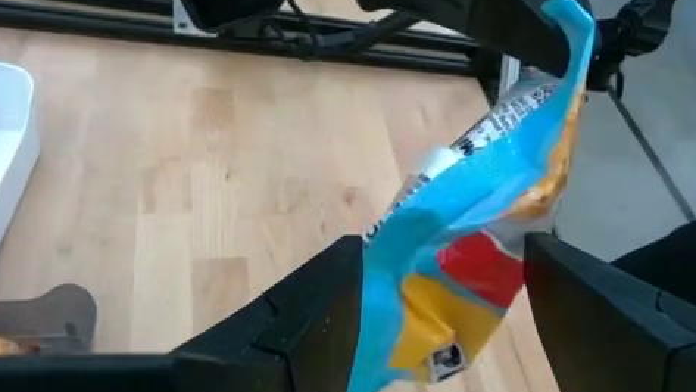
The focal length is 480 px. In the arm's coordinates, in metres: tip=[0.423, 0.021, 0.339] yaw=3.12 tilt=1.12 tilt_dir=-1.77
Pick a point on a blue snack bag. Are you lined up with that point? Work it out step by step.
Blue snack bag: pixel (476, 227)
Going straight down, the gripper lands at: (441, 248)
Error right in the picture ≈ 0.004 m
Error up in the picture ≈ 0.001 m
Picture right, in the arm's axes = (cos(yaw), sin(yaw)) = (cos(3.12), sin(3.12)) = (-1.000, 0.022)
Picture up, in the arm's axes = (-sin(yaw), cos(yaw)) = (-0.022, -1.000)
Move = error right * picture right + error up * picture up = 0.004 * (-1.000, 0.022) + 0.001 * (-0.022, -1.000) = (-0.004, -0.001) m
New position = tip + move = (0.423, 0.021) + (-0.004, -0.001) = (0.419, 0.020) m
Distance to move = sqrt((-0.004)^2 + (-0.001)^2) = 0.004 m
Lined up (within 0.02 m)? 0.004 < 0.02, so yes
